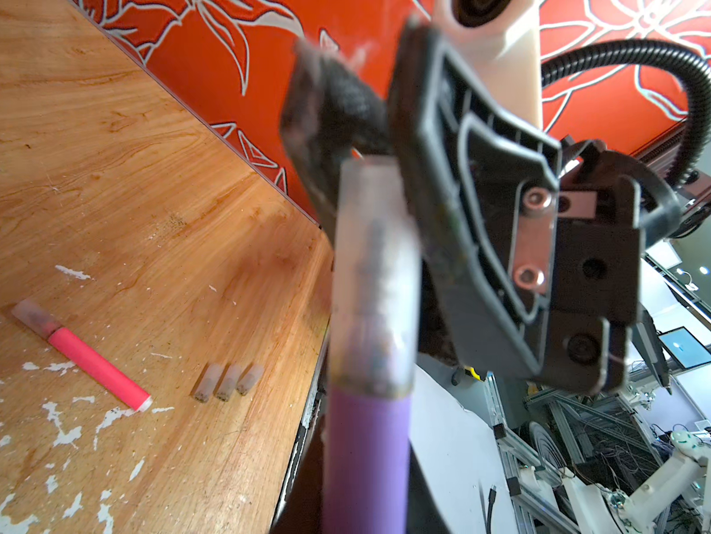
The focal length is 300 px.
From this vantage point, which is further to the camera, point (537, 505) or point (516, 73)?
point (537, 505)

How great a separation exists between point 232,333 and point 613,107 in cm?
73.9

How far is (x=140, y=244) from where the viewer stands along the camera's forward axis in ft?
1.188

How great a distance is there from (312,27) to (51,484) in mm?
661

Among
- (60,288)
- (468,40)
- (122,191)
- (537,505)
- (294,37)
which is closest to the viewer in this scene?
(468,40)

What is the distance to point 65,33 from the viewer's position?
0.455 meters

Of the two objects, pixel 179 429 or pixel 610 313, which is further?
pixel 179 429

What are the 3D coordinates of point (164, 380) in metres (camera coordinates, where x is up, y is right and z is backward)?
(-0.108, -0.194, -0.306)

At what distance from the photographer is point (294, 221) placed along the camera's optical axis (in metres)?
0.617

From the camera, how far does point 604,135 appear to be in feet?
1.866

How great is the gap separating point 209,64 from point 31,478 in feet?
2.132

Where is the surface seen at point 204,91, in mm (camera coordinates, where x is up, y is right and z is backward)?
(349, -323, -623)

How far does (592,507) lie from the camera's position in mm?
753

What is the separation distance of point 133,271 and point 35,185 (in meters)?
0.127

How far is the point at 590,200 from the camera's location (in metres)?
0.097

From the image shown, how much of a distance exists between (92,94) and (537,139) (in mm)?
598

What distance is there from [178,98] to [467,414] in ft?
2.960

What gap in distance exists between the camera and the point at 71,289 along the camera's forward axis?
29.1cm

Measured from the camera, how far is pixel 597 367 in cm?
7.7

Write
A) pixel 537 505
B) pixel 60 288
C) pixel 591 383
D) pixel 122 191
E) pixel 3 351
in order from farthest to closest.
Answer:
1. pixel 537 505
2. pixel 122 191
3. pixel 60 288
4. pixel 3 351
5. pixel 591 383

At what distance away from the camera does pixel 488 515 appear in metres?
0.542

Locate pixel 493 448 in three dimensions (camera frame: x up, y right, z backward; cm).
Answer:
(-37.1, 30.2, -67.5)
